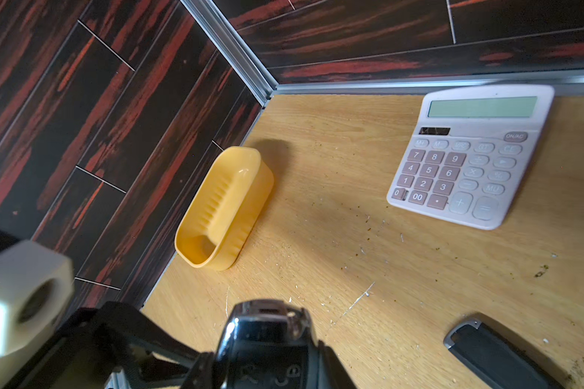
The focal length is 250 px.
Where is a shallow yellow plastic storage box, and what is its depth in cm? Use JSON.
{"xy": [234, 192], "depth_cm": 58.0}
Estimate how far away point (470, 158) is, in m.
0.28
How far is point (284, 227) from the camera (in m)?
0.45
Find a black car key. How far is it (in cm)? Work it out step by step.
Position in the image: (494, 359)
Edge pixels: (491, 387), (520, 351)
Span in pixels = √((520 - 491)² + (387 - 351)²) = 46 px
Actual span ≈ 3.6 cm
Depth = focal length × actual span / span in pixels = 250 × 3.6 / 46 = 19.6 cm
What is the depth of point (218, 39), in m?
0.60
